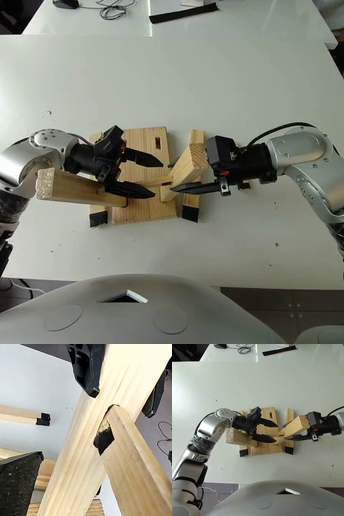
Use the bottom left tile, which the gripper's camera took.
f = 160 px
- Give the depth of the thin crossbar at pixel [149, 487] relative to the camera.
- About 6.7cm from the camera.
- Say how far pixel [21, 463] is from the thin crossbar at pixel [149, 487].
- Roughly 6.0cm.
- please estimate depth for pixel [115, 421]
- I'd say 9.8cm.
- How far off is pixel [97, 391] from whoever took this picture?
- 9.6cm or so.
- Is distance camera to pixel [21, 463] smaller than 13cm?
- Yes
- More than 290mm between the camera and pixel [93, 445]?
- No
